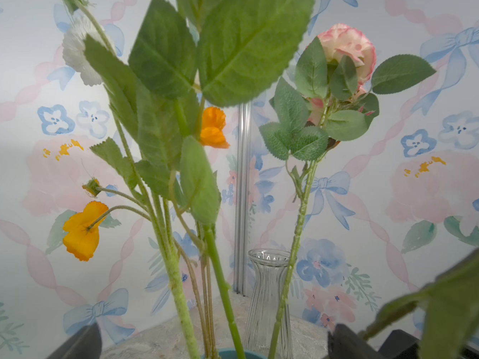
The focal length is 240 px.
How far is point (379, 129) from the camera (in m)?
0.612
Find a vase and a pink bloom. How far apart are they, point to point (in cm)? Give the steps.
Vase: pixel (273, 268), depth ≈ 45.5 cm
Pink bloom: pixel (344, 41), depth ≈ 23.4 cm
Gap across the image ≈ 26.8 cm
Depth gap = 45.5 - 23.4 = 22.1 cm
Distance = √(gap across the image² + depth gap²) = √(26.8² + 22.1²) = 34.7 cm
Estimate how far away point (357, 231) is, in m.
0.654
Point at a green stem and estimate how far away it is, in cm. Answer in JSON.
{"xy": [315, 162], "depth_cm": 22.9}
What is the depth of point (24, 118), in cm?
43.5
